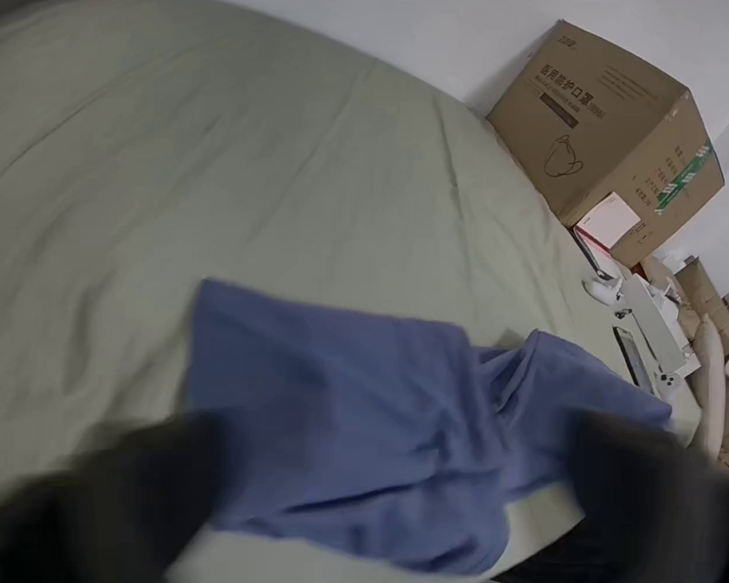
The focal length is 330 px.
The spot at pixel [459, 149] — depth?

Depth: 24.4in.

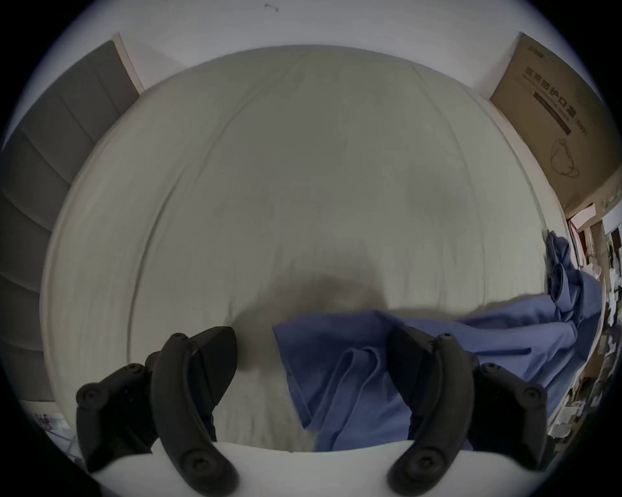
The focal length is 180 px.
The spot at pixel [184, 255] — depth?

Depth: 4.3in.

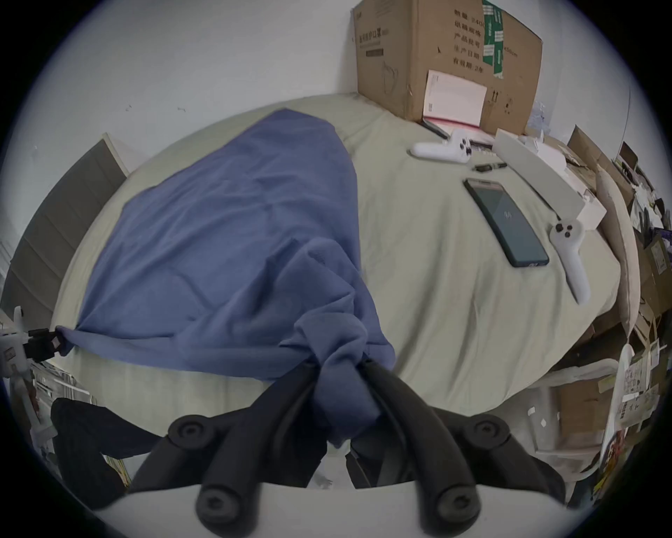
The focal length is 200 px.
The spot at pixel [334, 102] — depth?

Depth: 23.2in.

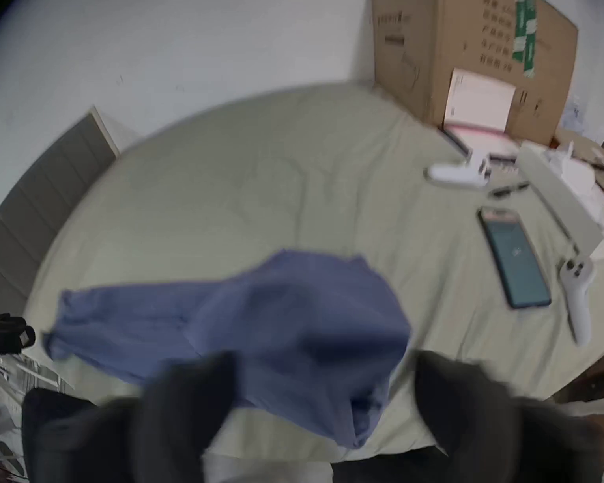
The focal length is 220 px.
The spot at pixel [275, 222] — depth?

Depth: 12.8in.

